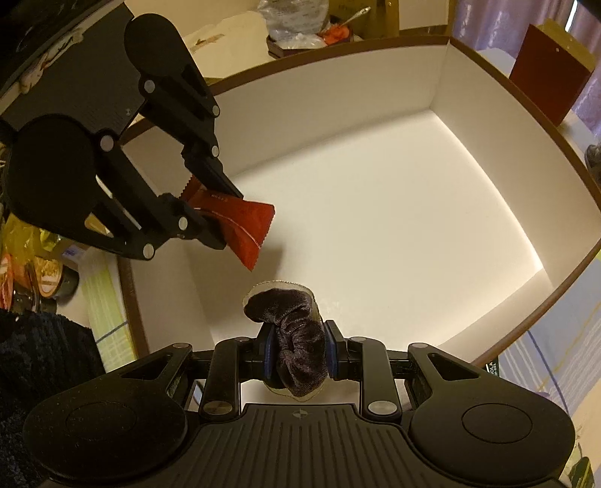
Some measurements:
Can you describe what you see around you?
I'm looking down into a white, brown-rimmed open container, with one black gripper holding a small red packet and another holding a dark, velvety scrunchie. Around the container there are patterned cloths, assorted clutter and a reddish-brown box, with a purple curtain in the background.
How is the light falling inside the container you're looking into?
The inside is fairly brightly lit, with a strong glow along the right side and softer shadows towards the left.
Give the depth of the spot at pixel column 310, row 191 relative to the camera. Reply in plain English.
The spot at pixel column 310, row 191 sits 9.9 inches from the camera.
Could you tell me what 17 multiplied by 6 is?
17 multiplied by 6 is 102.
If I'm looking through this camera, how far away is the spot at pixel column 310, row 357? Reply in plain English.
From the viewpoint of this photo, the spot at pixel column 310, row 357 is 4.2 inches away.
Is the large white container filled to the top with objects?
No, most of its white floor is empty.
